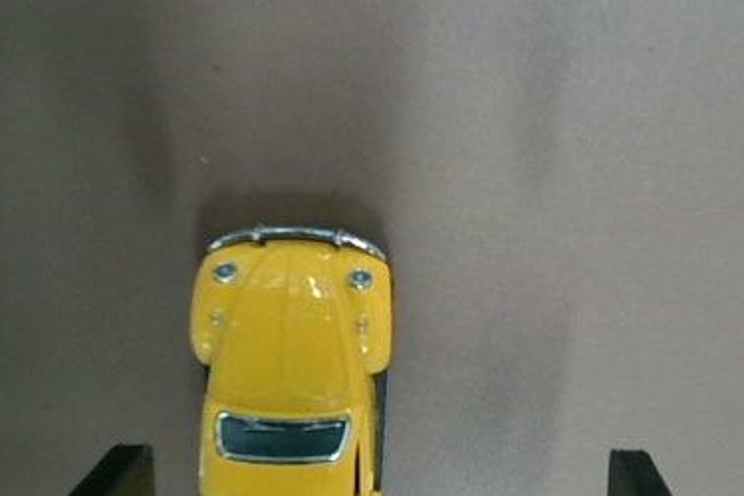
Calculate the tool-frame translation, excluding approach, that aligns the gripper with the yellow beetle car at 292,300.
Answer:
Left: 2.0 cm; up: 3.5 cm
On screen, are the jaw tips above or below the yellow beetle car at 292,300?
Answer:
Below
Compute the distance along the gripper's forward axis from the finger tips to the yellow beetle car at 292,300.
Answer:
0.6 cm
